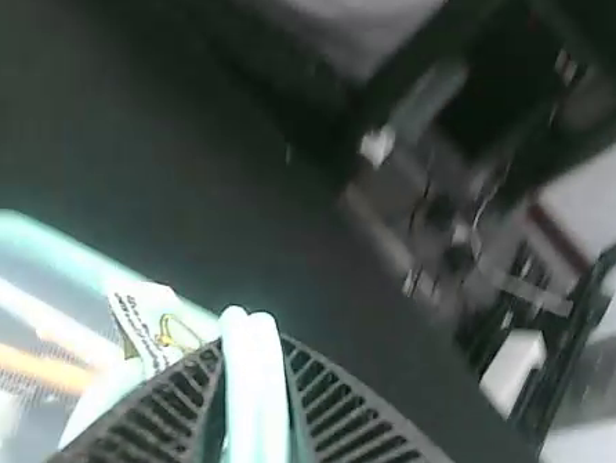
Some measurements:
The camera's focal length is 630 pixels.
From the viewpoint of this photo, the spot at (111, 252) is 37.8 centimeters away.
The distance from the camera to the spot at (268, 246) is 43.2 centimeters.
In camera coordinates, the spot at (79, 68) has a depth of 42.2 centimeters.
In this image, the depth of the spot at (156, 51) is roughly 46.0 centimeters.
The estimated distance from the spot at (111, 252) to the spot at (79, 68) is 13.4 centimeters.
